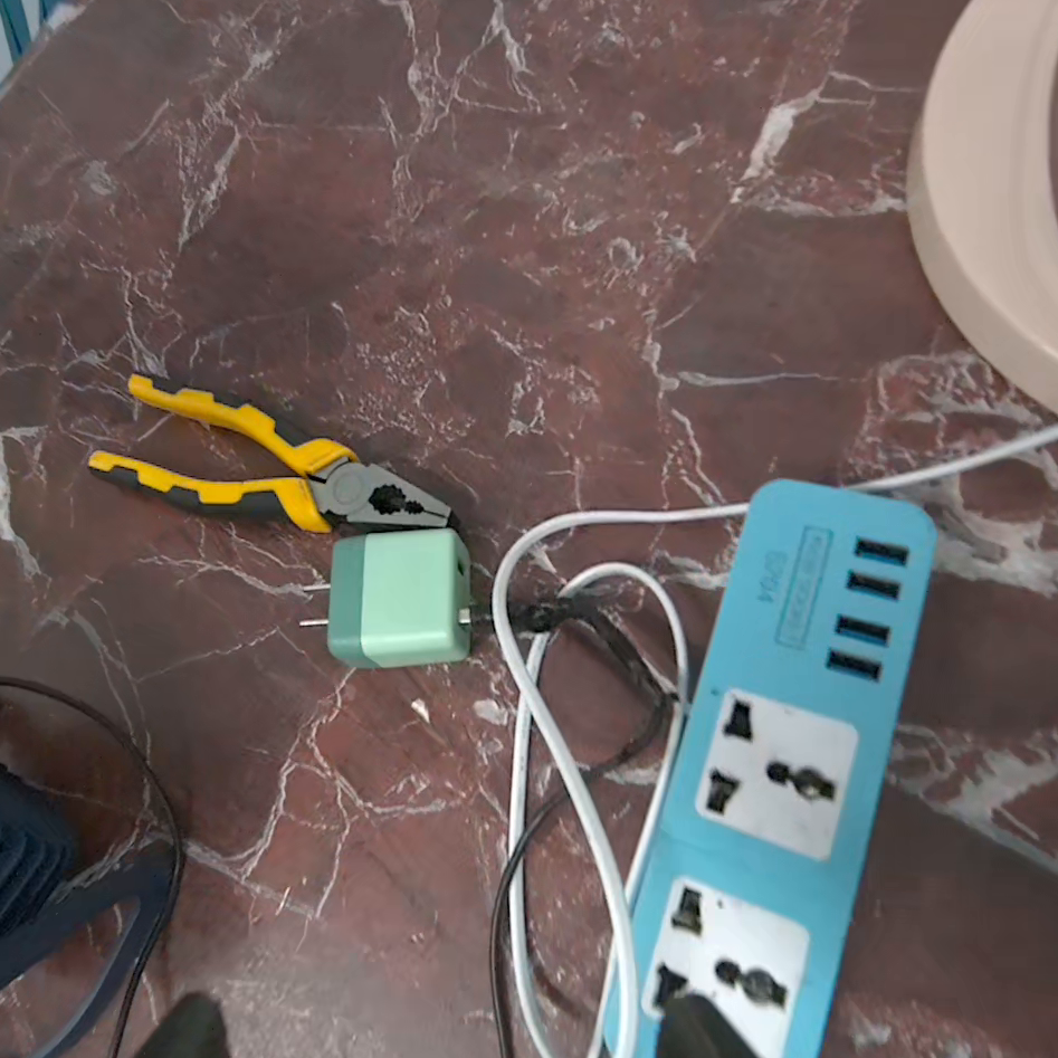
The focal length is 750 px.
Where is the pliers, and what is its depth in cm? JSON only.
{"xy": [340, 489], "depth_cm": 29.0}
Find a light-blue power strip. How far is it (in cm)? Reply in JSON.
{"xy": [758, 852], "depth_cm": 19.7}
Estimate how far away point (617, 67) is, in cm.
32.5
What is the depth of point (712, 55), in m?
0.31
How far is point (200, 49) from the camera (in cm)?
42.5
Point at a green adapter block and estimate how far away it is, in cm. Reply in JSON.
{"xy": [400, 578], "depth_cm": 25.9}
